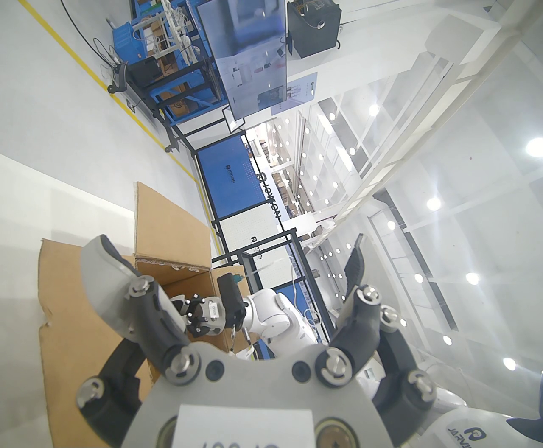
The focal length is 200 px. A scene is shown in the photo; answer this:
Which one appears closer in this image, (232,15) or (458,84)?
(232,15)

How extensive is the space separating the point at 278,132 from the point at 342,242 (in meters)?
4.033

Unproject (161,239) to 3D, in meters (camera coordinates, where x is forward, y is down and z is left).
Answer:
(0.349, 0.020, 0.169)

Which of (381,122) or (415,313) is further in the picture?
(415,313)

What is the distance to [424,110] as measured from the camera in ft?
11.799

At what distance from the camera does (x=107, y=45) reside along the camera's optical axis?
2.015 metres

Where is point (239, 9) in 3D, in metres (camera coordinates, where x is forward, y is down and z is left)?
(1.778, -2.049, 0.193)

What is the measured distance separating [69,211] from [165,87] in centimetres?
272.5

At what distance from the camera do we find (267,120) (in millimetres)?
3818

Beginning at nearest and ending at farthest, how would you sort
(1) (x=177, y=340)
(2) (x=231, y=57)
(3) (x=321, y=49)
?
(1) (x=177, y=340)
(2) (x=231, y=57)
(3) (x=321, y=49)

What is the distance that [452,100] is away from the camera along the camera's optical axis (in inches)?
135.40

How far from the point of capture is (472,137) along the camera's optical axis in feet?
10.725

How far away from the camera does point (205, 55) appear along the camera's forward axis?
251.8 centimetres

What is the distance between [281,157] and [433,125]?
3490 millimetres

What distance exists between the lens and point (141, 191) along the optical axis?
0.318 m

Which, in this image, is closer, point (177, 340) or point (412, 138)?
point (177, 340)

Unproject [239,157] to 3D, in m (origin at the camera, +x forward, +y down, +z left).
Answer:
(3.761, -1.307, 0.374)

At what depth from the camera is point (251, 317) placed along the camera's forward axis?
44.7 cm

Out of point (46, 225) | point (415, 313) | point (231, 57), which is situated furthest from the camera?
point (415, 313)

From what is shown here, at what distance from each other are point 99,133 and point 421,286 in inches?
253.67

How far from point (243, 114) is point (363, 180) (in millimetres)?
3447

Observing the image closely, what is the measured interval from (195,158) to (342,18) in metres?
3.332

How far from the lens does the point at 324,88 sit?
3496 mm
